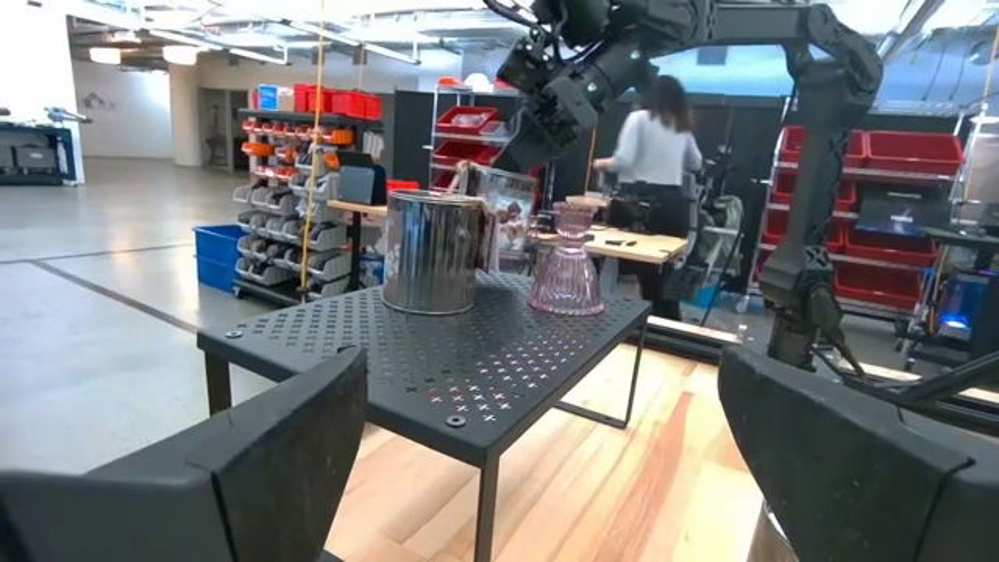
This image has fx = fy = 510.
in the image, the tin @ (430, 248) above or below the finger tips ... above
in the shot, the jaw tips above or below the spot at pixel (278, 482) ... above
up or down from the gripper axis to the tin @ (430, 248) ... down
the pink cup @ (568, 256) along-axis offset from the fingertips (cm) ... 33.0
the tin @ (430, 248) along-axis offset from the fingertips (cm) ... 27.6
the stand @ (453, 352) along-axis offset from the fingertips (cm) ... 20.2
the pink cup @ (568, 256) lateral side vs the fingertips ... right
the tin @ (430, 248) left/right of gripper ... left
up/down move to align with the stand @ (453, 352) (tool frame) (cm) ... 9.9 down
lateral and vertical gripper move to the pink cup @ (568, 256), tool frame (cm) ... 4.6 right, then 7.2 down
